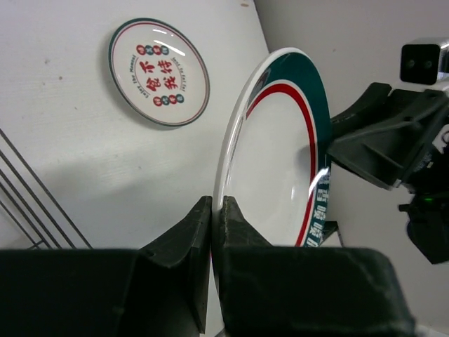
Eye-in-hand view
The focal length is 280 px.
Do you need to move left to be aligned with the plate seen at (280, 154)? Answer yes or no.

no

How much farther forward along the approach axis is the plate seen at (280, 154) than the fingertips (inches)?

3.1 inches

